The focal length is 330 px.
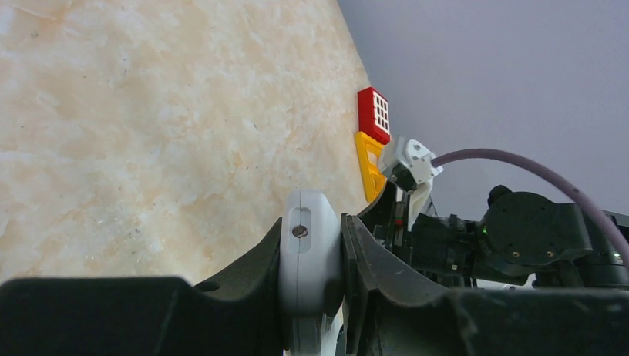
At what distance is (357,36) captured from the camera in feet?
2.43

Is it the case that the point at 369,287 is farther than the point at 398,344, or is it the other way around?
the point at 369,287

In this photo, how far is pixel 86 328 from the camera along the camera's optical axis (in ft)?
0.10

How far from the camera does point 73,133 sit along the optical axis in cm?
27.0

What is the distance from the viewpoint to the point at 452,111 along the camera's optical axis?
0.71 meters

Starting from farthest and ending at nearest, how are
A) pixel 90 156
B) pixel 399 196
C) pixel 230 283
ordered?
pixel 399 196 > pixel 90 156 > pixel 230 283

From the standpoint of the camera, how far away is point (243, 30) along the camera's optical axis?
0.45 m

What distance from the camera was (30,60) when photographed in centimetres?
25.9

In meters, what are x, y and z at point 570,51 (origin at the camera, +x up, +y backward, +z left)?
(0.220, -0.566, -0.444)

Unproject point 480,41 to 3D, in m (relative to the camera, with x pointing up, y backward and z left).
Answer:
(0.260, -0.627, -0.317)

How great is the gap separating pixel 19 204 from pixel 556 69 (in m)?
0.76

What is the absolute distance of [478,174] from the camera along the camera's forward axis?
744mm

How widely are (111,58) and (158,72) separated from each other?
0.142ft

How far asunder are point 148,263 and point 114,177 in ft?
0.26

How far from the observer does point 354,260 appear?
0.325 ft

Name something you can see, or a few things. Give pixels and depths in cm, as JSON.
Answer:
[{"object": "remote", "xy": [310, 257], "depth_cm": 10.1}]

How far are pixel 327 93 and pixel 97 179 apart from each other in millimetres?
391

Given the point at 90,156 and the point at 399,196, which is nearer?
the point at 90,156
